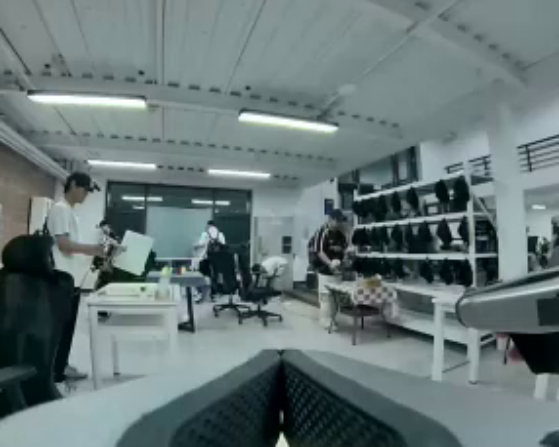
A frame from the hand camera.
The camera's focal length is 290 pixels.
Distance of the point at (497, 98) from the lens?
284.4 centimeters.

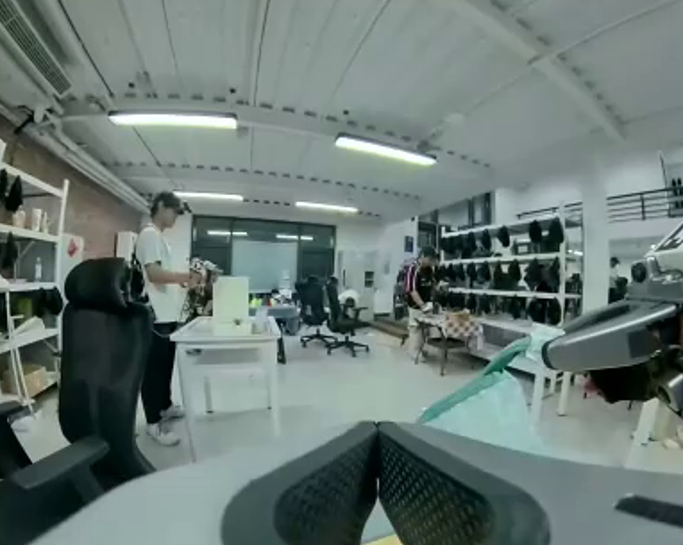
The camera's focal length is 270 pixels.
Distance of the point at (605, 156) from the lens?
218.1 centimeters.

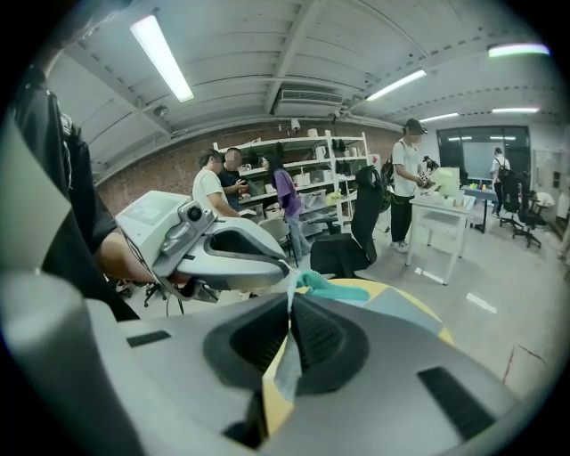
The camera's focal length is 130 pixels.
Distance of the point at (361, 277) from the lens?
141.5 centimeters.

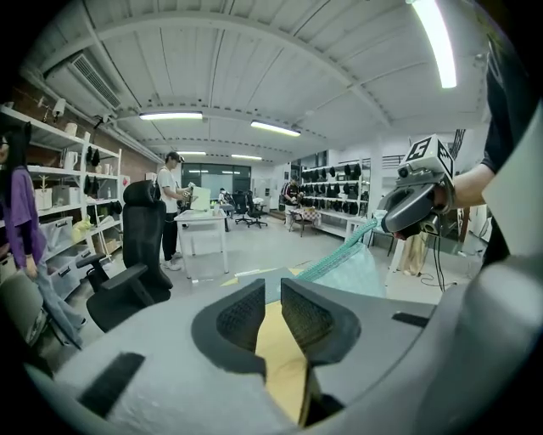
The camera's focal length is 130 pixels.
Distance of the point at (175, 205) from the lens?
159.7 centimeters.

